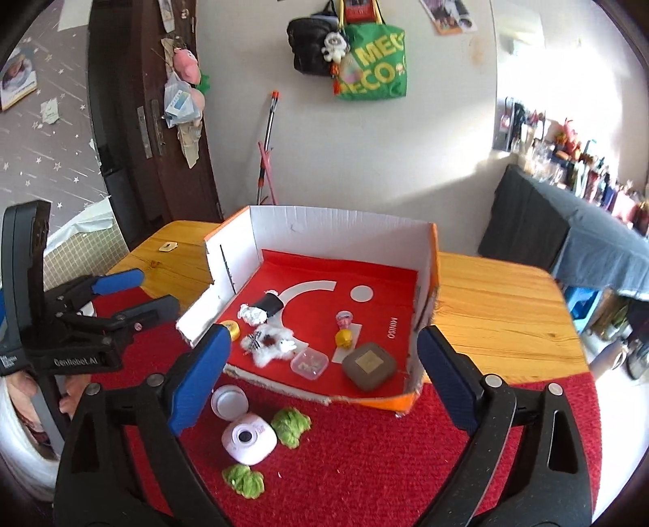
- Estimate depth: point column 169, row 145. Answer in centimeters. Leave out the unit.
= 91.6
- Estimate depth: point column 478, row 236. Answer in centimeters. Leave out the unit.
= 112.3
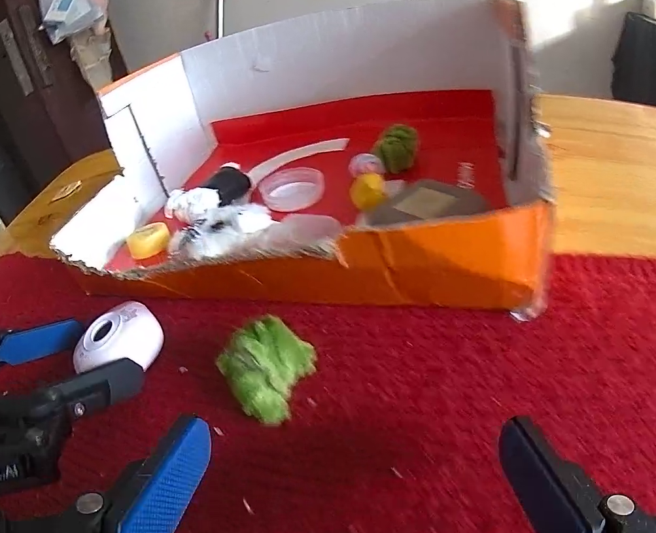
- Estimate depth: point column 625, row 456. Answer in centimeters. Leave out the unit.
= 10.1
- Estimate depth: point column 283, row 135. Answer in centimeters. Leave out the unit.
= 35.1
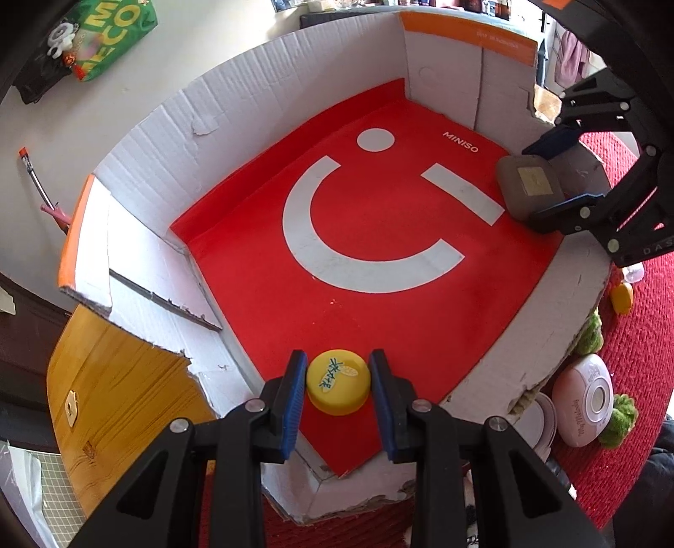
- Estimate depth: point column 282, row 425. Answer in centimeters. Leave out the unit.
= 7.0
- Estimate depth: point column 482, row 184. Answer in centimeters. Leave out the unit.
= 16.7
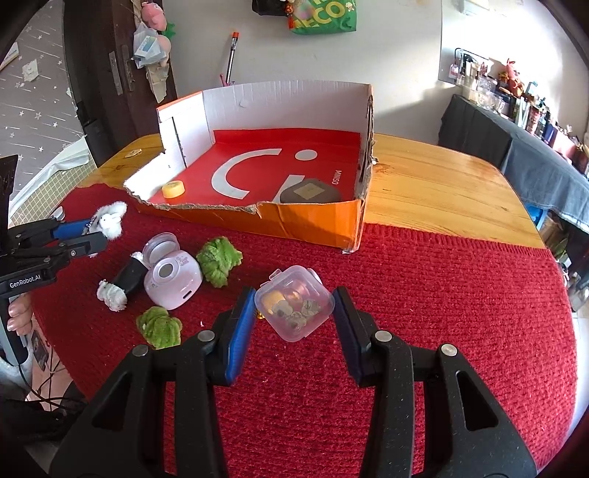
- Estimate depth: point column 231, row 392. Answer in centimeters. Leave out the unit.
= 12.9
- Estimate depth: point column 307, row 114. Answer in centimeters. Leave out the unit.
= 32.4
